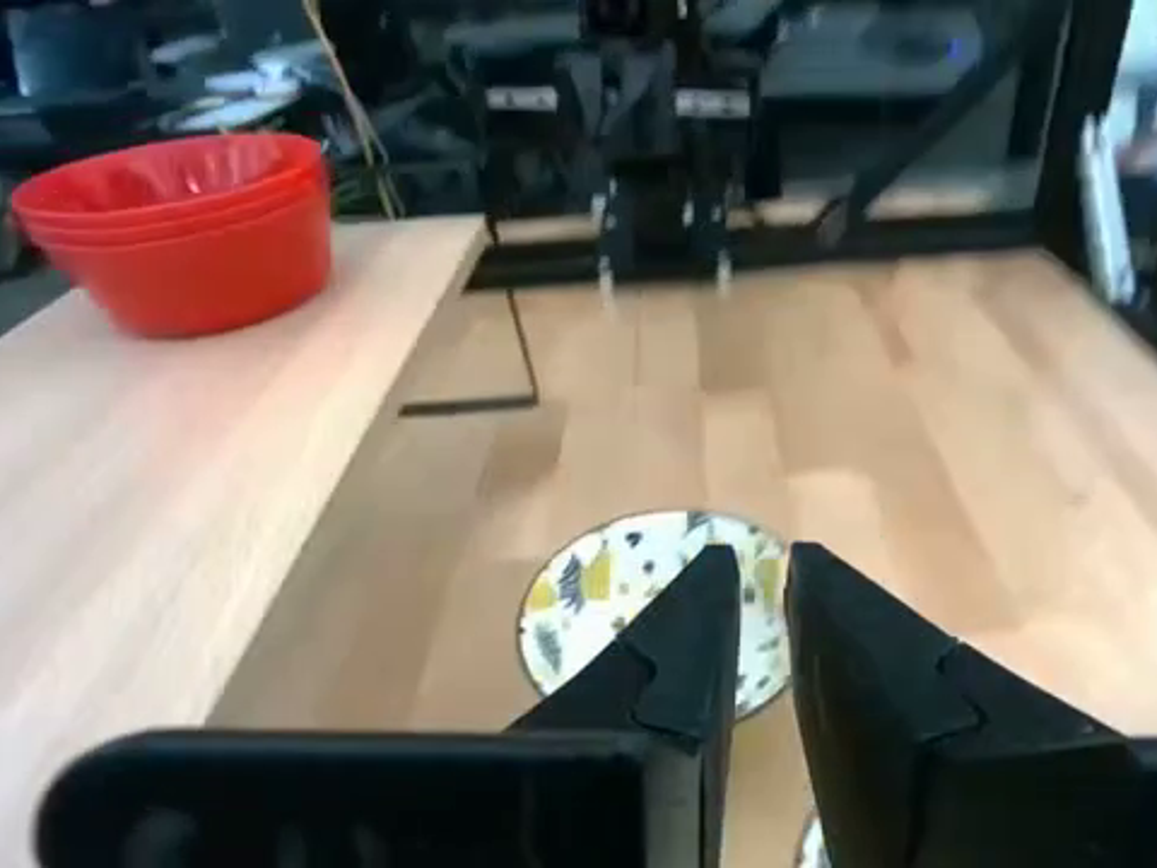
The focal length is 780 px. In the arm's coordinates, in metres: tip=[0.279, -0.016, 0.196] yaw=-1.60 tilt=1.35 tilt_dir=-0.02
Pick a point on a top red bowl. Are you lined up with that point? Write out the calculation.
Top red bowl: pixel (174, 179)
Where the gripper would land, going straight down: below the image
Gap right in the image: about -0.268 m
Gap up in the image: about 0.307 m
Image right, in the arm's axes = (cos(yaw), sin(yaw)) = (cos(-1.60), sin(-1.60)) = (-0.029, -1.000)
Image up, in the arm's axes = (-sin(yaw), cos(yaw)) = (1.000, -0.029)
Move = gap right * image right + gap up * image up = -0.268 * (-0.029, -1.000) + 0.307 * (1.000, -0.029) = (0.315, 0.259) m
Goal = tip + move = (0.279, -0.016) + (0.315, 0.259) = (0.594, 0.243) m
Length of the move = sqrt(0.315^2 + 0.259^2) = 0.408 m
Lined up (within 0.02 m)? 0.408 >= 0.02, so no
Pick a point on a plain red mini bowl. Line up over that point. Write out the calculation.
Plain red mini bowl: pixel (208, 280)
Where the gripper would land, going straight down: below the image
Gap right in the image: about -0.217 m
Gap up in the image: about 0.228 m
Image right, in the arm's axes = (cos(yaw), sin(yaw)) = (cos(-1.60), sin(-1.60)) = (-0.029, -1.000)
Image up, in the arm's axes = (-sin(yaw), cos(yaw)) = (1.000, -0.029)
Move = gap right * image right + gap up * image up = -0.217 * (-0.029, -1.000) + 0.228 * (1.000, -0.029) = (0.234, 0.210) m
Goal = tip + move = (0.279, -0.016) + (0.234, 0.210) = (0.513, 0.194) m
Length of the move = sqrt(0.234^2 + 0.210^2) = 0.314 m
Lined up to begin with (within 0.02 m)? 0.314 >= 0.02, so no
